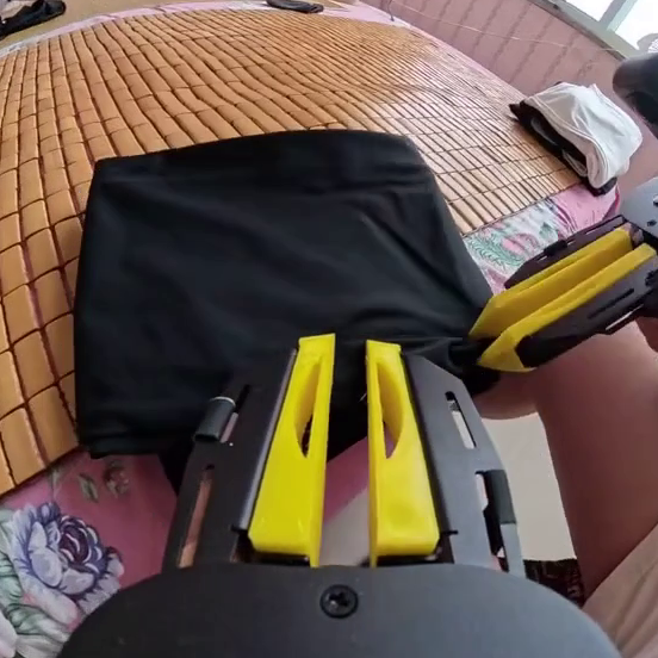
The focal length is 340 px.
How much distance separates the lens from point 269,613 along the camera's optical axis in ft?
0.14

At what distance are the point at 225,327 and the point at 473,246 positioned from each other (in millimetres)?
276

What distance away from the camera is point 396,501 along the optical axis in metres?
0.07

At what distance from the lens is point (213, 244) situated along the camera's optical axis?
21.9cm

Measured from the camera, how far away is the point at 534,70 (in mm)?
1141

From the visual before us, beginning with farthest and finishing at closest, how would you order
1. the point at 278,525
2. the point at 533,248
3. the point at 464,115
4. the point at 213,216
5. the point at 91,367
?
the point at 464,115, the point at 533,248, the point at 213,216, the point at 91,367, the point at 278,525

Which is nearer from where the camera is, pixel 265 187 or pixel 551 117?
pixel 265 187

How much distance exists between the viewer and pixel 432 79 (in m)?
0.65

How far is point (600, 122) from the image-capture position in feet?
1.84

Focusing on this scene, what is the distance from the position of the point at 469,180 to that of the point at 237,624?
0.50m

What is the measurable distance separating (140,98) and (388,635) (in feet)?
1.80

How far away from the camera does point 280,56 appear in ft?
1.65

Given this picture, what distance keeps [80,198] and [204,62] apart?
38.3 cm

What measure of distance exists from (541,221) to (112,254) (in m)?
0.53

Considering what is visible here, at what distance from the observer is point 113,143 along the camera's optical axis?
291mm

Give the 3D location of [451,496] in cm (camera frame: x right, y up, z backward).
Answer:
(2.7, -3.7, -6.6)

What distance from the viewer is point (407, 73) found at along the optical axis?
0.62m

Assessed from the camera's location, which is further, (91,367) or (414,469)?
(91,367)

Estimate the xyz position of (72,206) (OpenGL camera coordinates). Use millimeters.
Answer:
(-224, 106, -232)

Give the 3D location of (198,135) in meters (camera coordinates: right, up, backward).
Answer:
(-0.147, 0.213, -0.322)

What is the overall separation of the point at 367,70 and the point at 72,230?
2.051ft

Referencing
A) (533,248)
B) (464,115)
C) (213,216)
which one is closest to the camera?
(213,216)
